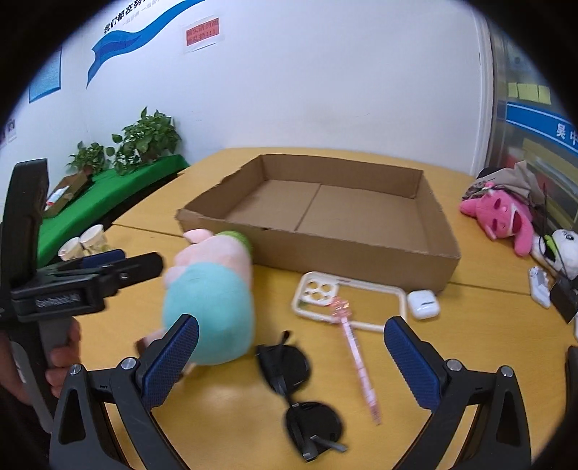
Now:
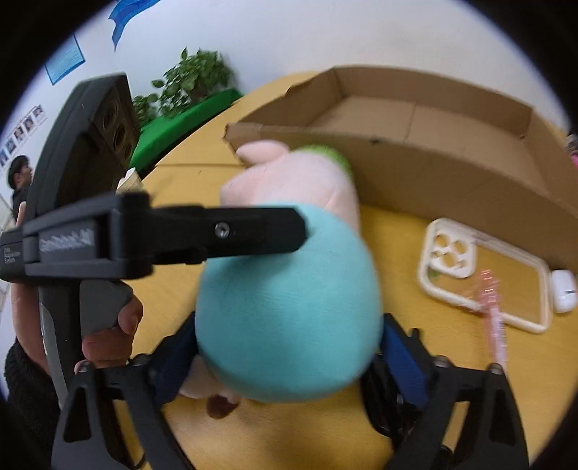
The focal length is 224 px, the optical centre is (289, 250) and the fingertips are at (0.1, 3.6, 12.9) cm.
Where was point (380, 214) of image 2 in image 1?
[272, 271]
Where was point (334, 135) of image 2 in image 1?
[241, 224]
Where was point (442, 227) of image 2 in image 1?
[314, 277]
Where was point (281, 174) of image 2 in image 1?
[204, 249]
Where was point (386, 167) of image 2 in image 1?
[271, 243]
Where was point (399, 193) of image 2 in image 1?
[283, 258]
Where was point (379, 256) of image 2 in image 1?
[266, 295]
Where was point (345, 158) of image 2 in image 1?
[247, 239]
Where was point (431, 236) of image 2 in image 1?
[304, 282]
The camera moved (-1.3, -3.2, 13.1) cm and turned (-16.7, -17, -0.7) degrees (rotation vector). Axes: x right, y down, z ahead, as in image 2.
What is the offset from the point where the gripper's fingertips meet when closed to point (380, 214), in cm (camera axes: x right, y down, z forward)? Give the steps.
In image 1: (272, 271)
Lens distortion: too large to triangulate
Estimated depth ≈ 20.9 cm
Right of the camera ≈ 9.1 cm
Down from the camera ≈ -3.6 cm
Offset = (right, down, depth) - fingertips = (9.1, -3.6, 20.9) - (0.1, 3.6, 12.9) = (9.0, -7.2, 8.0) cm
Between the fingers? no
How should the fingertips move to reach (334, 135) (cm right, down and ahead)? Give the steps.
In image 1: (241, 224)
Lens distortion: too large to triangulate
Estimated depth ≈ 16.2 cm
Right of the camera ≈ 3.7 cm
Down from the camera ≈ -9.4 cm
Offset = (right, down, depth) - fingertips = (3.7, -9.4, 16.2) - (0.1, 3.6, 12.9) = (3.6, -13.0, 3.3) cm
Between the fingers? no
